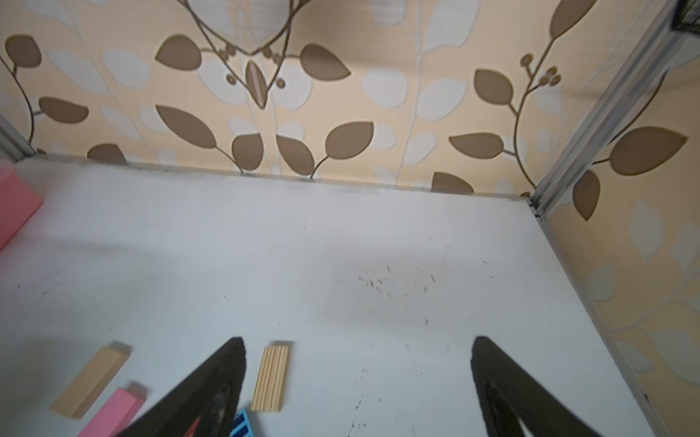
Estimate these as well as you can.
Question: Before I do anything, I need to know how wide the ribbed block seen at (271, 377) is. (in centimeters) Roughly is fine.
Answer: 3 centimeters.

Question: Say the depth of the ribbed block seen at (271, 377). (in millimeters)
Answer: 291 millimeters.

